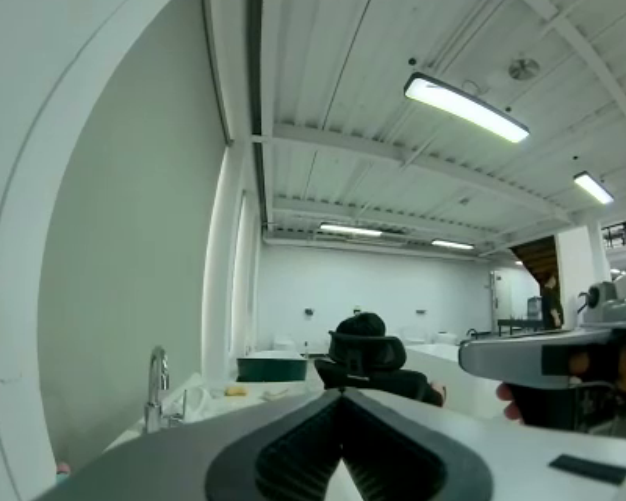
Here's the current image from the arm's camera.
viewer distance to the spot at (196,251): 1.52 metres
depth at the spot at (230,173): 1.98 metres
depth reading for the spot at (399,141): 2.36 metres
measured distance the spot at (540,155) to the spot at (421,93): 2.07 metres
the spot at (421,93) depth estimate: 1.35 metres
